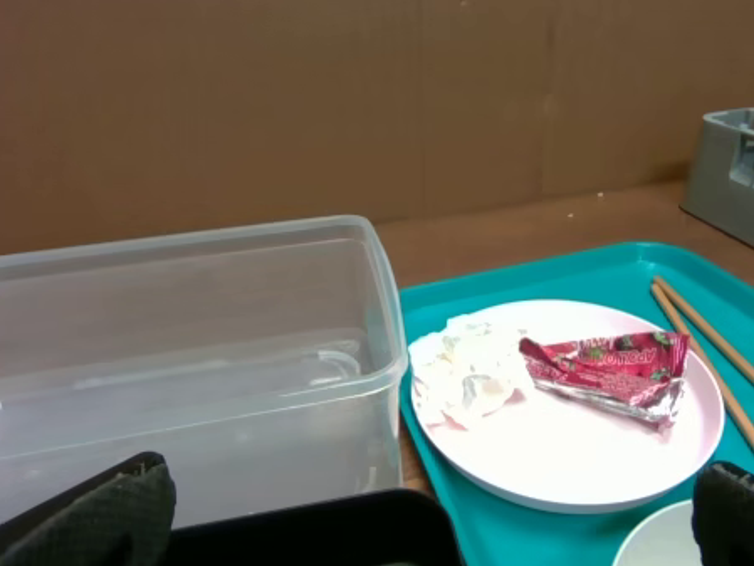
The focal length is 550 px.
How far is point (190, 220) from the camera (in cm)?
56.3
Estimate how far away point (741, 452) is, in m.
0.307
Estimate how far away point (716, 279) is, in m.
0.457
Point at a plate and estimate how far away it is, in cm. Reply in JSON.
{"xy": [560, 455], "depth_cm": 30.8}
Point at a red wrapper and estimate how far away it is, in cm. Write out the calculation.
Position in the image: (620, 373)
Edges: (534, 379), (679, 379)
Size in the image = 679 − 534 = 145 px
True size ≈ 8.4 cm
Distance from the camera = focal length × true size ÷ size in the image = 550 × 8.4 ÷ 145 = 31.9 cm
